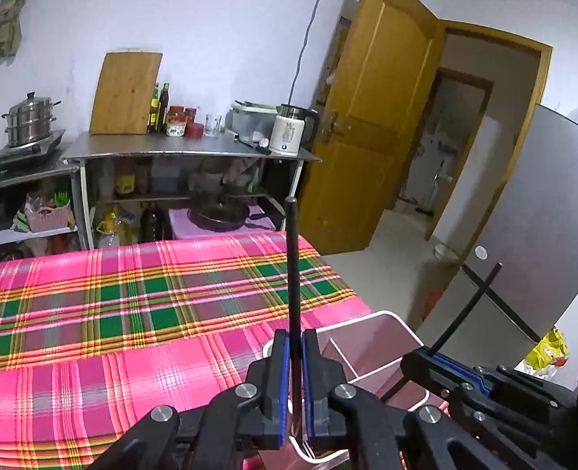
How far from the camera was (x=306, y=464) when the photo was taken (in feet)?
0.475

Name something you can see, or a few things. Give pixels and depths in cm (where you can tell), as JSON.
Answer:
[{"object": "black chopstick", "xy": [292, 267]}, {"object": "holder", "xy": [382, 317], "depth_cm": 25.7}, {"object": "grey fridge", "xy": [566, 244]}, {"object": "kettle", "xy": [290, 134], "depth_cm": 120.7}]

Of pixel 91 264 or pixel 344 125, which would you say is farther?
pixel 344 125

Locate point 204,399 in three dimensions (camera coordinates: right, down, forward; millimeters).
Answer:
(-98, 182, 257)

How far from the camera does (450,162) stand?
332.3cm

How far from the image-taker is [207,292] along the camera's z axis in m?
0.412

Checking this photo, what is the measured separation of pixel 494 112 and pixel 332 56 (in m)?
1.827

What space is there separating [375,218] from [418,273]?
622mm

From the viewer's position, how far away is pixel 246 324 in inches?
14.74

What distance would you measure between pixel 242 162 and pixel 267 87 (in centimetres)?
49.4

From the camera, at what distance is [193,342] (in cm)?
32.3

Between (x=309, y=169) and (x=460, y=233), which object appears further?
(x=460, y=233)

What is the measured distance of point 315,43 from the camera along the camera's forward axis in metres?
1.410

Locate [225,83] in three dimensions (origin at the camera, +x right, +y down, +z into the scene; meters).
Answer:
(-0.357, -0.861, 1.334)

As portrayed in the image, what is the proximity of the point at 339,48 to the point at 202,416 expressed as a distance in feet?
5.902

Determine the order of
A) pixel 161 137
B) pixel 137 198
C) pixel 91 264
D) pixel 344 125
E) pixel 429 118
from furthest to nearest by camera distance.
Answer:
pixel 429 118
pixel 344 125
pixel 137 198
pixel 161 137
pixel 91 264

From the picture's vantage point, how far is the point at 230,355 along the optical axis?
32.2 centimetres

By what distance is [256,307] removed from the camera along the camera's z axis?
16.19 inches
